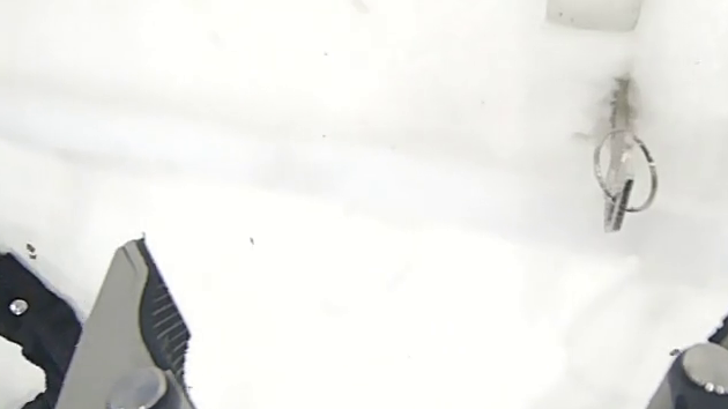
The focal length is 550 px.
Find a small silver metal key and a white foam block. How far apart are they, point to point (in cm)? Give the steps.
Small silver metal key: at (614, 170), depth ≈ 14.7 cm
White foam block: at (416, 32), depth ≈ 14.5 cm
Difference in the image plane ≈ 6.4 cm
Depth difference = 14.7 − 14.5 = 0.2 cm
Distance = √(difference in the image plane² + depth difference²) = √(6.4² + 0.2²) = 6.4 cm
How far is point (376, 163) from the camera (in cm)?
16.0
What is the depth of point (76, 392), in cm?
9.3
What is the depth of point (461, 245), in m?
0.211
